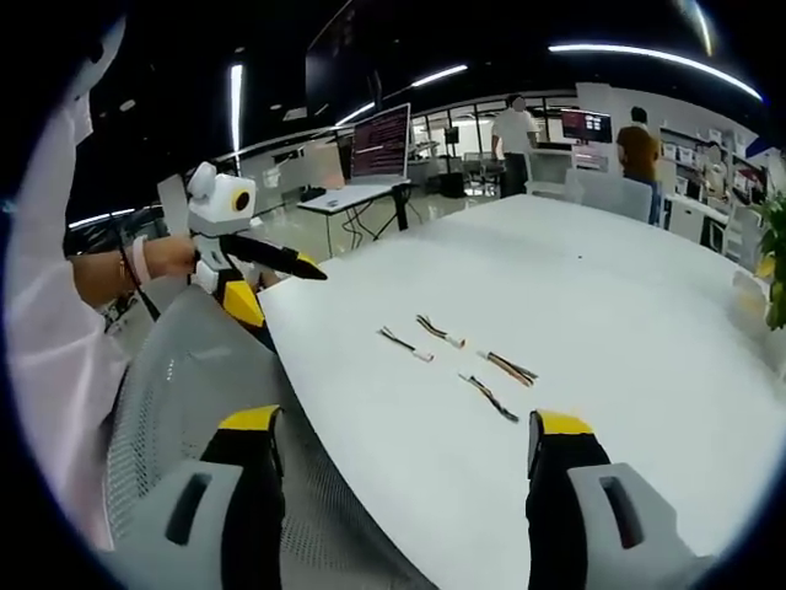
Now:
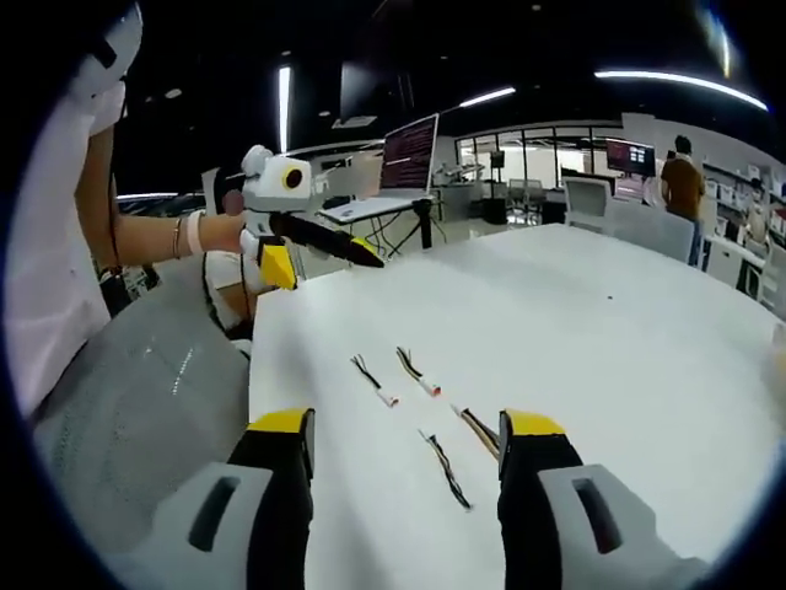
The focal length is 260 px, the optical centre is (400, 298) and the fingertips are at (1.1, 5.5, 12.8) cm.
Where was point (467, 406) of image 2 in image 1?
[489, 350]
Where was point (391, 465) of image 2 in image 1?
[445, 404]
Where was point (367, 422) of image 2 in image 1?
[410, 376]
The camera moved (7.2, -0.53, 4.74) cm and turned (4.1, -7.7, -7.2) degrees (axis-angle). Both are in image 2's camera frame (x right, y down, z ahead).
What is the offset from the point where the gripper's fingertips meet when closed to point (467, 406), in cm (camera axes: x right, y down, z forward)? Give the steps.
In image 1: (489, 350)
Lens distortion: small
Without the rotation = (489, 350) rotated by (-4.1, 7.7, 7.2) degrees = (523, 387)
Parallax in x = 523 − 467 = 56 px
Pixels from centre = 523 − 400 = 123 px
Depth = (focal length × move right − pixels from centre × move ahead) / parallax = (260 × 7.2 − 123 × 4.74) / 56 = (1872 − 583.02) / 56 = 1288.98 / 56 = 23.0 cm
Right of the camera ≈ 6.4 cm
Down from the camera ≈ 10.4 cm
From the fingertips = (right, down, depth) − fingertips = (6.4, 10.4, 23.0) − (1.1, 5.5, 12.8) = (5.3, 4.9, 10.2) cm
Between the fingers? no
